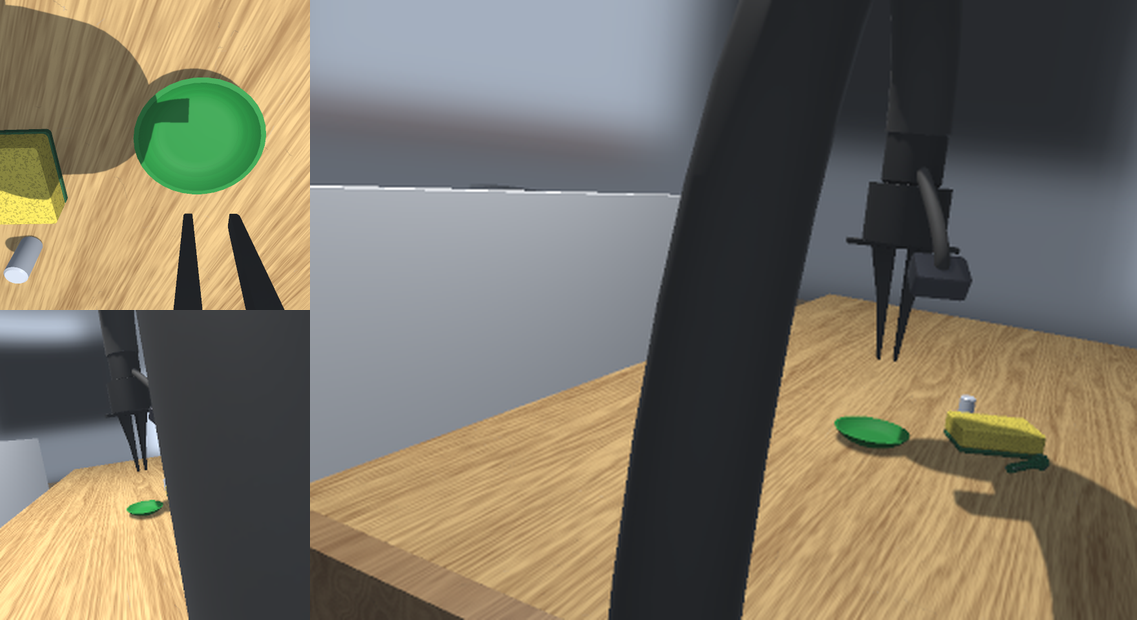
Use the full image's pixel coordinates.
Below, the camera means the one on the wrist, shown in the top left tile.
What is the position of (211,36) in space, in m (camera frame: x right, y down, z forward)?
(0.032, -0.067, 0.176)

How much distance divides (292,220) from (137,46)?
0.173m

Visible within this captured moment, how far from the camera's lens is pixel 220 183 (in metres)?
0.212

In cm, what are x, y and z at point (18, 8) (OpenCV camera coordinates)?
(-7.4, -8.0, 17.5)

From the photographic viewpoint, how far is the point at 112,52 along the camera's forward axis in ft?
0.603

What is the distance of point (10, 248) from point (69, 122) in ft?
0.446

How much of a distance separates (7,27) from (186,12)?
10.0cm

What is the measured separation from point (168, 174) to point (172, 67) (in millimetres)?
70

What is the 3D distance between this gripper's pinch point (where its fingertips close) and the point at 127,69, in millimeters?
108

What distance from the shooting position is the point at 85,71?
0.190 metres

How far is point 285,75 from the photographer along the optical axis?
18.5cm

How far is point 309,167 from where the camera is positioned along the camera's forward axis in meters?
0.217

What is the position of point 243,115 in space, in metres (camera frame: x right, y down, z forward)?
(0.054, -0.024, 0.191)

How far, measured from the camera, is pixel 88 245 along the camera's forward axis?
0.266 m

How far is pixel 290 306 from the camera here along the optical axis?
29.6cm

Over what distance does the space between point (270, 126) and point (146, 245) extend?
139mm

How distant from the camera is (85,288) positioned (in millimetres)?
295

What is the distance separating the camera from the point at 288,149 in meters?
0.210

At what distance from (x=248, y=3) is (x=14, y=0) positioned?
12.6cm
